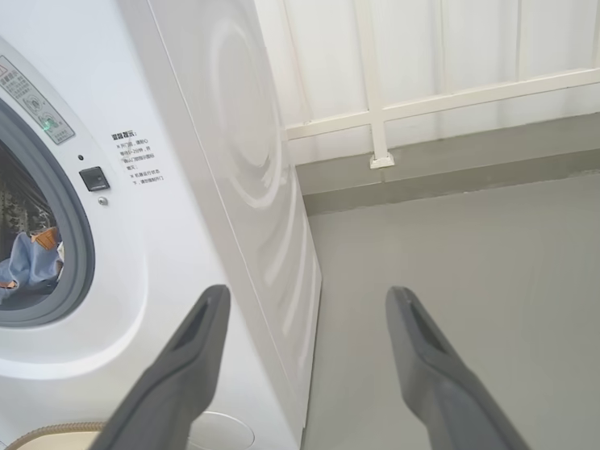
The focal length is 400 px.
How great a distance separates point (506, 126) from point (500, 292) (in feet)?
2.16

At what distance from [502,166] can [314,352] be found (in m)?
0.72

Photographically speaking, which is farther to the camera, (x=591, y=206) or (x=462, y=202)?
(x=462, y=202)

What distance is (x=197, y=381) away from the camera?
0.266ft

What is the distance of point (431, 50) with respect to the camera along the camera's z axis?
104.3cm

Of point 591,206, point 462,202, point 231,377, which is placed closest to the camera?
point 231,377

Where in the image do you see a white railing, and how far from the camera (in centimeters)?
(506, 89), 103.7 centimeters

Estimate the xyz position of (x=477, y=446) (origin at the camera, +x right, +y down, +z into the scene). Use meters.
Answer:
(0.028, 0.035, 0.062)

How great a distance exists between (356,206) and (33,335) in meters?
0.82

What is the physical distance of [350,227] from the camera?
1.05 meters

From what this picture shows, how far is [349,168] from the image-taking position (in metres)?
1.17

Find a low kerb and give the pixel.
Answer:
[547, 153]

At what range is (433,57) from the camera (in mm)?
1051

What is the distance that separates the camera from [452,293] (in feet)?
2.42

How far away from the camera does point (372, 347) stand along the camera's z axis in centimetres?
67.0

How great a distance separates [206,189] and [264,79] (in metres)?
0.31

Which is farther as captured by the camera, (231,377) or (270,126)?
(270,126)

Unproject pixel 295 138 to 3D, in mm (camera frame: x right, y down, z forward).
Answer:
(-16, -243, 1106)

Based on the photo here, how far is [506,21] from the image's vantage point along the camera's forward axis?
0.99 metres
